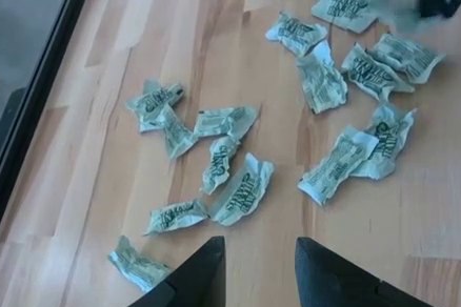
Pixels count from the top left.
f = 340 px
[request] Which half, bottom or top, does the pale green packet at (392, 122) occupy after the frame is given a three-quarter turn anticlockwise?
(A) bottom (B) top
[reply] (A) bottom
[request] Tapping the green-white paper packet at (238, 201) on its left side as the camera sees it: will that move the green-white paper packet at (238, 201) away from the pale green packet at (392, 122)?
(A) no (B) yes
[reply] (A) no
